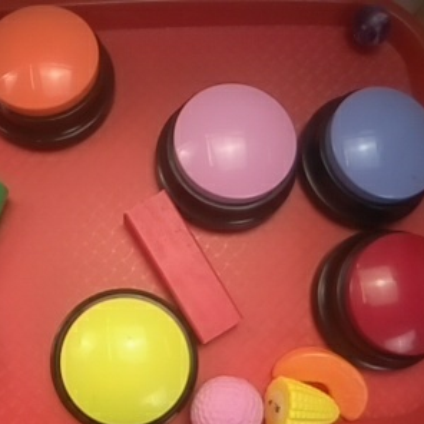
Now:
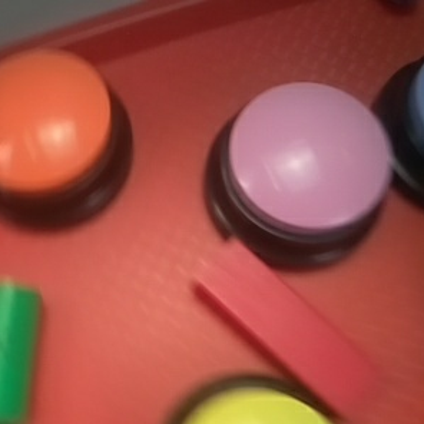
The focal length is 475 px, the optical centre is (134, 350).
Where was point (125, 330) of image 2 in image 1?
[65, 239]
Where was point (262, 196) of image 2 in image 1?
[190, 164]
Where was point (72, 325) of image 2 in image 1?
[26, 225]
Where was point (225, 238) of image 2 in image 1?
[159, 189]
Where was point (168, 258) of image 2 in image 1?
[113, 194]
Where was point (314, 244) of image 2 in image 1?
[221, 211]
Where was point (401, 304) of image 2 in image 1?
[279, 278]
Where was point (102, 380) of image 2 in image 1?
[37, 272]
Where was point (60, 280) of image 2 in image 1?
[27, 188]
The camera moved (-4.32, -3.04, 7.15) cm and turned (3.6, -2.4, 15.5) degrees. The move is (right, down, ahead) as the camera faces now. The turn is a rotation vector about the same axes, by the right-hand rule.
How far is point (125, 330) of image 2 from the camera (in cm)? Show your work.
Same point in image 1: (65, 239)
Lens distortion: small
Without the rotation = (65, 239) rotated by (-3.6, 2.4, -15.5) degrees = (63, 290)
Parallax in x = 63 - 125 = -62 px
Pixels from centre = 63 - 134 = -71 px
Depth = (focal length * move right - pixels from centre * move ahead) / parallax = (475 * (-4.32) - (-71) * 7.15) / (-62) = (-2052 - (-507.65)) / (-62) = -1544.35 / (-62) = 24.9 cm
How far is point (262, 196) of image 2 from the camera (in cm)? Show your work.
Same point in image 1: (190, 164)
Lens distortion: small
Without the rotation = (190, 164) rotated by (-3.6, 2.4, -15.5) degrees = (162, 186)
Parallax in x = 162 - 262 = -100 px
Pixels from centre = 162 - 134 = 28 px
Depth = (focal length * move right - pixels from centre * move ahead) / parallax = (475 * (-4.32) - 28 * 7.15) / (-100) = (-2052 - 200.2) / (-100) = -2252.2 / (-100) = 22.5 cm
